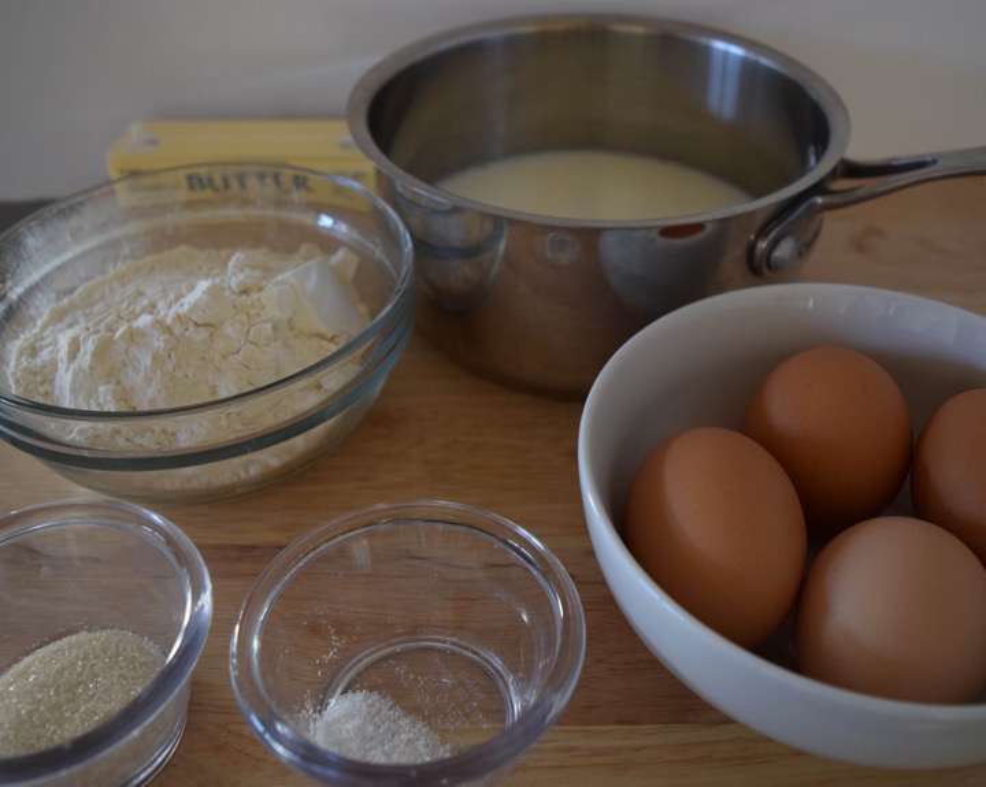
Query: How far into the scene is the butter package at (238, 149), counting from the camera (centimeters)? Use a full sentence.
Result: Along the camera's viewing axis, the butter package at (238, 149) is 52.8 cm out.
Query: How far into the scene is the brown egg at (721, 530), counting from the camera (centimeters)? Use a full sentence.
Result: Along the camera's viewing axis, the brown egg at (721, 530) is 37.2 cm out.
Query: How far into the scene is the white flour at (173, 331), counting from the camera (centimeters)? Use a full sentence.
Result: Along the camera's viewing axis, the white flour at (173, 331) is 43.3 cm out.
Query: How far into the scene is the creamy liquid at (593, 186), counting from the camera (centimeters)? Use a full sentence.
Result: Along the camera's viewing axis, the creamy liquid at (593, 186) is 51.6 cm out.
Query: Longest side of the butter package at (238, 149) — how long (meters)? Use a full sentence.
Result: Measured end to end, the butter package at (238, 149) is approximately 0.096 m.
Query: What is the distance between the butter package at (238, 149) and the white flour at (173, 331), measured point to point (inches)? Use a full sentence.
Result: From the butter package at (238, 149) to the white flour at (173, 331) it is 4.6 in.
